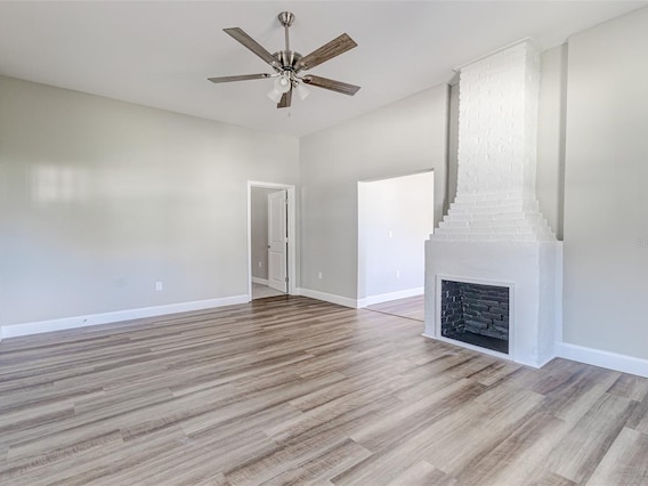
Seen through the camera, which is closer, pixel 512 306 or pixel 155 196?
pixel 512 306

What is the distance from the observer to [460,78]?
3986 millimetres

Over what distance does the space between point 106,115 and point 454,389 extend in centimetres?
538

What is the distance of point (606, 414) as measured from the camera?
2.40 metres

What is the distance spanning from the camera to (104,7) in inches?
109

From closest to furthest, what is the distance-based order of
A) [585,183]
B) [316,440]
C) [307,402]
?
[316,440]
[307,402]
[585,183]

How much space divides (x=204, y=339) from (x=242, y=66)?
3182 millimetres

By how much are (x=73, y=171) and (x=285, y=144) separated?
3.52 meters

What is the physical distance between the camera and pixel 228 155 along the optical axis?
19.1ft

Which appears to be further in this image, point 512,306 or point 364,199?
point 364,199

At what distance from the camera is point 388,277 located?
624 centimetres

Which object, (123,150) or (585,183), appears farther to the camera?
(123,150)

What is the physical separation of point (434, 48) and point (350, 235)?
2994 millimetres

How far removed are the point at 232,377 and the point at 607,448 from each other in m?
2.62

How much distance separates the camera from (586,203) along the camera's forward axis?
10.8 ft

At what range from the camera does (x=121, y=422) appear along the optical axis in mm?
2208

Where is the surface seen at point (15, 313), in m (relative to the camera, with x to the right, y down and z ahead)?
(-3.79, 0.86, 4.02)

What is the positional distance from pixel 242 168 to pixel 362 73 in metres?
2.83

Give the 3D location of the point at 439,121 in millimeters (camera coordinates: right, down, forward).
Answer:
(1489, -1570, 4401)

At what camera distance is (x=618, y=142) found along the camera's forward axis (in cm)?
312

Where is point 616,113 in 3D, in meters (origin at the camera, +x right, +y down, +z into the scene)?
(2.64, -1.17, 3.13)

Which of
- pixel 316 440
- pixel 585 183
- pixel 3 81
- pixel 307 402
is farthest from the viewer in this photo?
pixel 3 81

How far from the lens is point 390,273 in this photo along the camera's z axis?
248 inches
